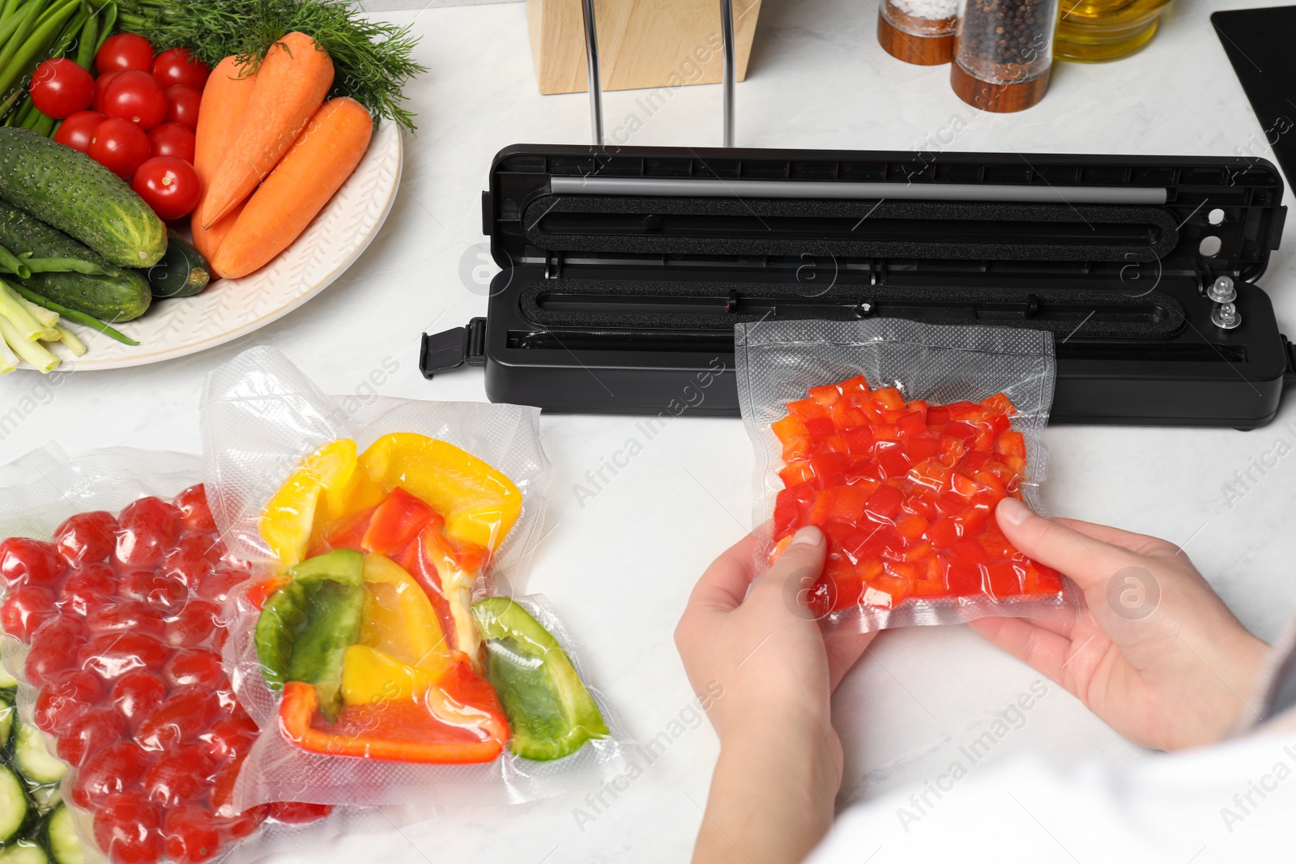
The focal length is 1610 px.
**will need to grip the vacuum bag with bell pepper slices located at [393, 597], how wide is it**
approx. 139 mm

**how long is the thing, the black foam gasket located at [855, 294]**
approx. 301 mm

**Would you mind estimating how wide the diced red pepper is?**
approx. 134 mm

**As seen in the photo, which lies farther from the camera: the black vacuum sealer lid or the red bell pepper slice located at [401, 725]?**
the black vacuum sealer lid

